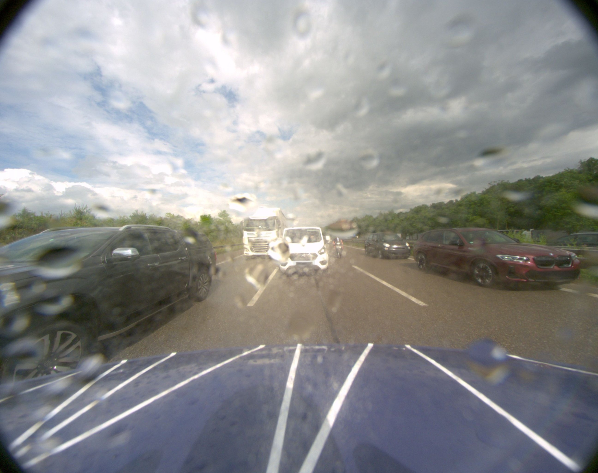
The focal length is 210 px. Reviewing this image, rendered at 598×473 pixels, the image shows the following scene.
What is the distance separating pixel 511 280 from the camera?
495 cm

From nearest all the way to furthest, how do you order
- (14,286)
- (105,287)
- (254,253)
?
(14,286) < (105,287) < (254,253)

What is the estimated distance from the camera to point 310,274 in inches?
309

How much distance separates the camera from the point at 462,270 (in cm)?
632

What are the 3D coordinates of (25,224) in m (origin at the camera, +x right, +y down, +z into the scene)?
(-18.36, -0.97, 14.00)

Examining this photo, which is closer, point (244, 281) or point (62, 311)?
point (62, 311)

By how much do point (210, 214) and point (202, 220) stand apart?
94.0 inches

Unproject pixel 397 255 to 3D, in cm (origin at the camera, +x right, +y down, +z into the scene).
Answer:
(564, 94, 1214)

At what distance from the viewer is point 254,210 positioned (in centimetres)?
1551

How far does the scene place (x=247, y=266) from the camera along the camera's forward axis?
1238 centimetres

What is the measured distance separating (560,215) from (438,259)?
41.0 metres

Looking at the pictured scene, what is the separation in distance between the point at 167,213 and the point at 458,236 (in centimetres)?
3745

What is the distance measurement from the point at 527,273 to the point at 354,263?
7481mm

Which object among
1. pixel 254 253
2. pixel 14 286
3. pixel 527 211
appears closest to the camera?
pixel 14 286

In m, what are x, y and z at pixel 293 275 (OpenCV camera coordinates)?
(-0.26, 1.37, 7.94)

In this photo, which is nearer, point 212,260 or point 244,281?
point 212,260

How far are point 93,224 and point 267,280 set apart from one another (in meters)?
20.2

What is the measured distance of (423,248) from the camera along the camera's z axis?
8.31 m

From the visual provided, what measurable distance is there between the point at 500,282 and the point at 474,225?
48111 mm

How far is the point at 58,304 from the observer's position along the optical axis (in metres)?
2.17

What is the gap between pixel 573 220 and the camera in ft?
97.7

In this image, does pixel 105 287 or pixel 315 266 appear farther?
pixel 315 266

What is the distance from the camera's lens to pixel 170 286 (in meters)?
4.02
